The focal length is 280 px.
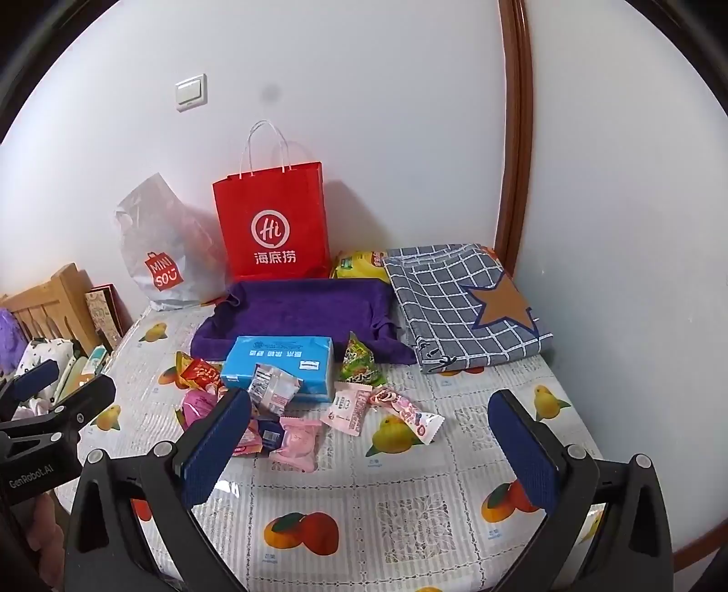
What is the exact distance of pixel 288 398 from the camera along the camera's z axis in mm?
336

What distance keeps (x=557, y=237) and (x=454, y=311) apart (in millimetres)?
301

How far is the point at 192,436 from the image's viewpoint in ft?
0.221

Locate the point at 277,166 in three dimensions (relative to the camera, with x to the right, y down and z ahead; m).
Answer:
(-0.216, -0.335, 0.572)

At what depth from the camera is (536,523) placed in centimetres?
21.2

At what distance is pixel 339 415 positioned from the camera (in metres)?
0.349

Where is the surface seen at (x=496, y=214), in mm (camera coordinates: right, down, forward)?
(347, -261, 681)

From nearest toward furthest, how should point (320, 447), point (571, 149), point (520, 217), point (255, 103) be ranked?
point (320, 447) < point (571, 149) < point (255, 103) < point (520, 217)

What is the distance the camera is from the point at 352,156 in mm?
579

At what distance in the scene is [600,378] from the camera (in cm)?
38.8

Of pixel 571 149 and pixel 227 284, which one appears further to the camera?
pixel 227 284

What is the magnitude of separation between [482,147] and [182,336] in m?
0.823

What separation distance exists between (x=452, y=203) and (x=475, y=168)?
115 millimetres

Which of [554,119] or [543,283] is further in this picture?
[543,283]

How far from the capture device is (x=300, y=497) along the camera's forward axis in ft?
0.861

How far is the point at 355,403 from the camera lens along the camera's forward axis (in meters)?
0.361

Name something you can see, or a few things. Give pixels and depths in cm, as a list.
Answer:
- long striped candy wrapper (409, 411): 34.0 cm

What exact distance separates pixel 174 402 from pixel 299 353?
0.241 m
